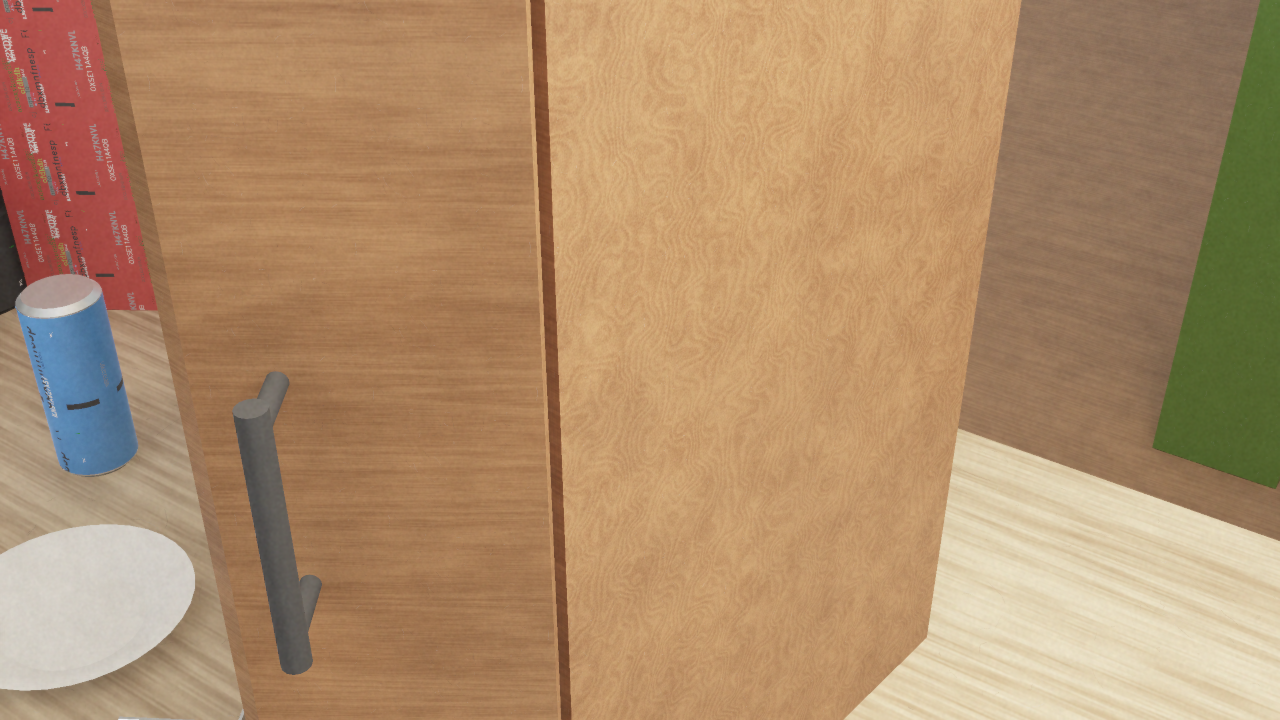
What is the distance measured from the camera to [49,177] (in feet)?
3.60

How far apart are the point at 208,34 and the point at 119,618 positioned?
1.794 feet

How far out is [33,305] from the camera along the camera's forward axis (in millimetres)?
902

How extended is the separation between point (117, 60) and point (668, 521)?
285 mm

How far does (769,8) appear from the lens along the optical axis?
489 mm

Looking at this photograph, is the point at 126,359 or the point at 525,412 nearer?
the point at 525,412

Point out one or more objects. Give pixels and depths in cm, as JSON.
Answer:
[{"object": "can", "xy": [78, 374], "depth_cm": 92.4}]

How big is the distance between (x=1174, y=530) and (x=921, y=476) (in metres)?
0.27

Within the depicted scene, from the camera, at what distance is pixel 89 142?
1.08 metres

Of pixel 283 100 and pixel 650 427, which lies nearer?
pixel 283 100

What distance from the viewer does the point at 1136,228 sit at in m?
3.13

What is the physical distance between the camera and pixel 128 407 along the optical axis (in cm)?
97.3

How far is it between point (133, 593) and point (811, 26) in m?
0.58

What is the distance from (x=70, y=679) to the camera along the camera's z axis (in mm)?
787

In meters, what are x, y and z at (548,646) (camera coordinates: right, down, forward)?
(-0.034, 0.106, 0.525)

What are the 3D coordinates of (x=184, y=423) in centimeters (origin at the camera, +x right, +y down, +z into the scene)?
(-21.3, 3.0, 66.3)

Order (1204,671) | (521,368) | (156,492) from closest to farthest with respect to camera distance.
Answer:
1. (521,368)
2. (1204,671)
3. (156,492)

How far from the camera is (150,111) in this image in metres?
0.41
